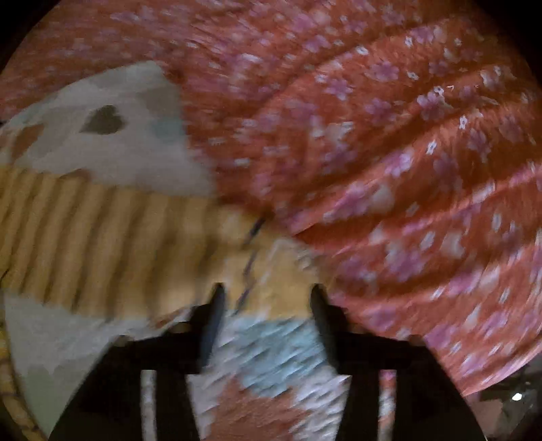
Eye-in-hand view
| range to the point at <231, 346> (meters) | 0.168 |
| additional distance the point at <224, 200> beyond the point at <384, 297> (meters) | 0.070 |
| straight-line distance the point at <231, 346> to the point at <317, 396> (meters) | 0.105 |
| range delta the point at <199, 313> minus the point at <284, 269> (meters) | -0.129 |
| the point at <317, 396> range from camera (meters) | 0.158 |
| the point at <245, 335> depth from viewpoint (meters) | 0.178 |
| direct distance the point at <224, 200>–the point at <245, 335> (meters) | 0.149 |
